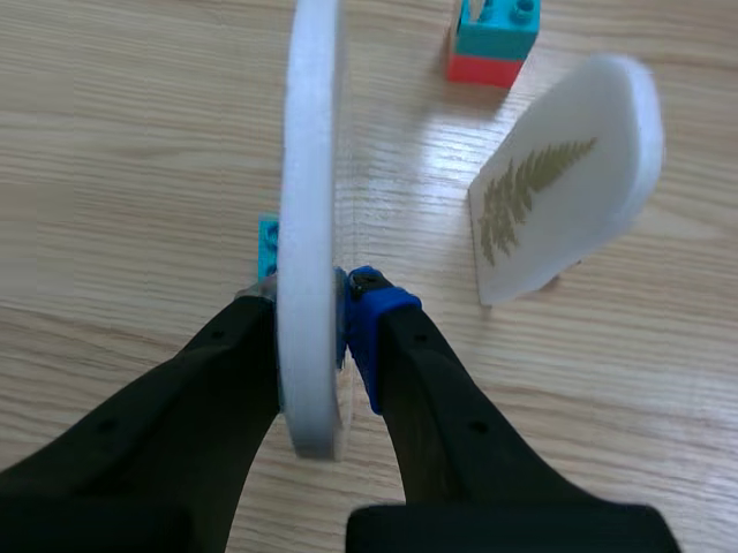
> Ranking the spot at <441, 286> and the fern card at <571, 196> by distance from the camera, which comes out farther?
The spot at <441, 286>.
> The spot at <505, 414> to the fern card at <571, 196>, how far? Use cm. Roughly is fine.
~11 cm.
> What is the distance between the camera and the spot at <505, 414>? Use cm. Roughly is fine.
~20 cm.
